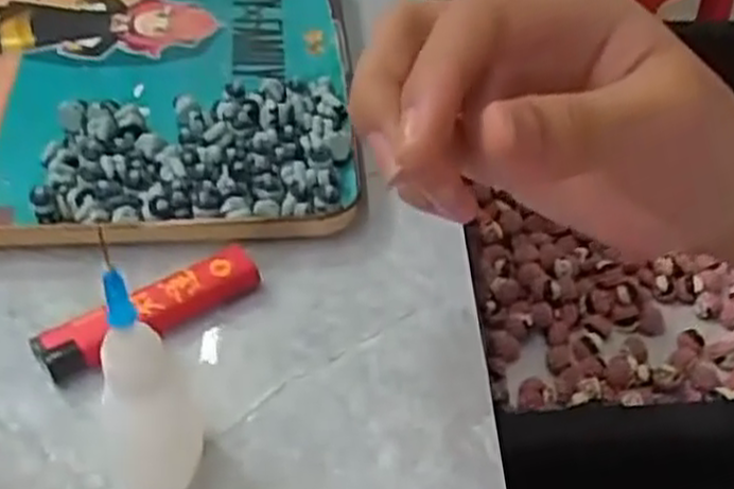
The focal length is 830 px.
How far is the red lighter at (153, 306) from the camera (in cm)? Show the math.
Endpoints: (41, 363), (255, 264)
Physical span: about 8.2 cm
Apparent span = sqrt((255 - 41)^2 + (363 - 264)^2) = 236 px
Depth = focal length * physical span / apparent span = 830 * 8.2 / 236 = 28.8 cm
